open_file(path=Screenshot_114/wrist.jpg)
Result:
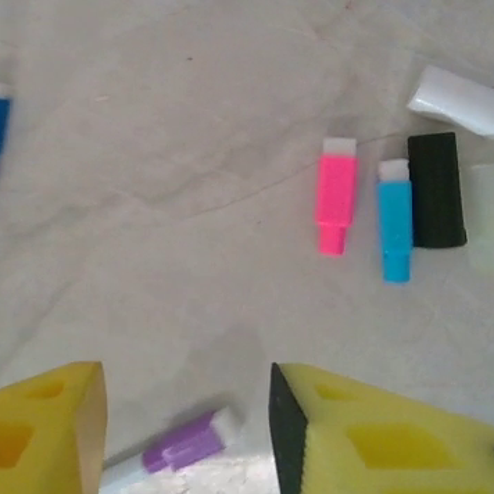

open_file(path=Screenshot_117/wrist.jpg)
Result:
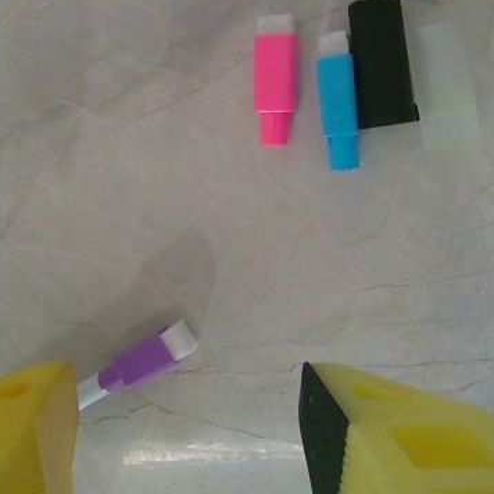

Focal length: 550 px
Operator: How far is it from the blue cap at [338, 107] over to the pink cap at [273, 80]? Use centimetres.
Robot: Roughly 2 centimetres.
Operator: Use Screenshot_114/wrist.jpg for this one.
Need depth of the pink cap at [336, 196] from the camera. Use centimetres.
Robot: 19 centimetres or so.
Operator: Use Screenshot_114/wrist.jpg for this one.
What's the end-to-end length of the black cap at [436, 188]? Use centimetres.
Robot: 4 centimetres, roughly.
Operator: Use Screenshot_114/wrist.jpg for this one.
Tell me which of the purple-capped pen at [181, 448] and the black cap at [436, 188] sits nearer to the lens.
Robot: The black cap is nearer the lens.
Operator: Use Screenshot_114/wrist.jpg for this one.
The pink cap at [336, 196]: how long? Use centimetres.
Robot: That's around 4 centimetres.
